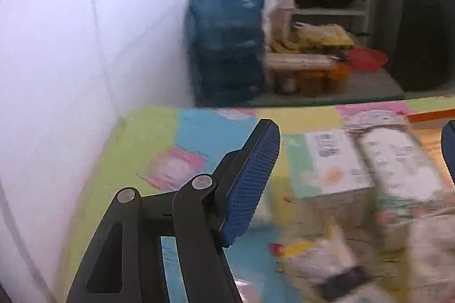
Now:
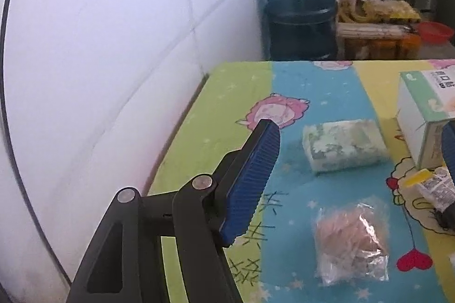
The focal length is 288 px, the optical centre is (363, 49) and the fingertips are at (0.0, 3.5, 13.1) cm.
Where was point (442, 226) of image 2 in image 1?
[321, 296]
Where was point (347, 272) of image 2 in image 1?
out of view
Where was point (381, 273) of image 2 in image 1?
out of view
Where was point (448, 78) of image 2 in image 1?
[332, 143]
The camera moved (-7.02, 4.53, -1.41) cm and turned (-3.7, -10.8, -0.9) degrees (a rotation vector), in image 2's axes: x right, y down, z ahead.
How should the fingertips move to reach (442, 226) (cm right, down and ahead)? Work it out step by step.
In image 1: (321, 296)
Lens distortion: too large to triangulate
Estimated depth ≈ 20.0 cm
Right of the camera ≈ 6.6 cm
Down from the camera ≈ 14.7 cm
From the fingertips = (right, down, depth) - fingertips = (6.6, 14.7, 20.0) - (0.0, 3.5, 13.1) = (6.6, 11.2, 6.9) cm
Between the fingers? no
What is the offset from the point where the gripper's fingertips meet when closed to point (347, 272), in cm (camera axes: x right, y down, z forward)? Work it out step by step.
In image 1: out of view, so can't triangulate
Estimated depth ≈ 14.7 cm
Right of the camera ≈ -1.1 cm
Down from the camera ≈ 14.7 cm
From the fingertips = (right, down, depth) - fingertips = (-1.1, 14.7, 14.7) - (0.0, 3.5, 13.1) = (-1.1, 11.2, 1.6) cm
Between the fingers? no
